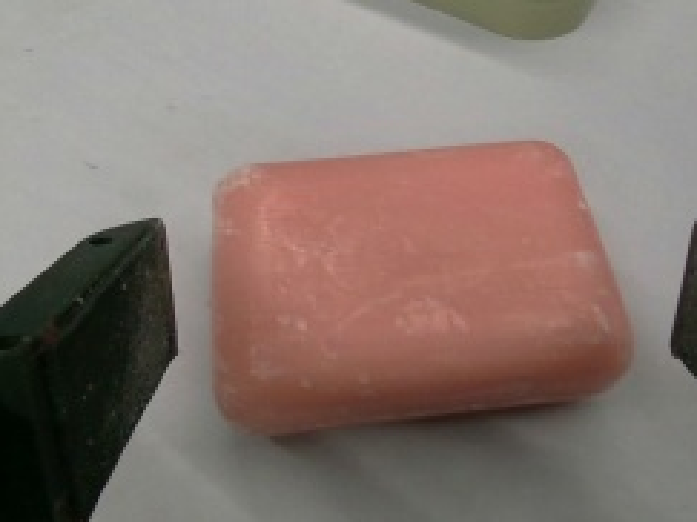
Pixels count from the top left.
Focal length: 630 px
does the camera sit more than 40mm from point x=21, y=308 yes
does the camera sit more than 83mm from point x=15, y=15 yes
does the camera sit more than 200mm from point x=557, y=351 no
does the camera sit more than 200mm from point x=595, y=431 no
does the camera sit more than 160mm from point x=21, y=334 no
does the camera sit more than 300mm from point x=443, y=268 no
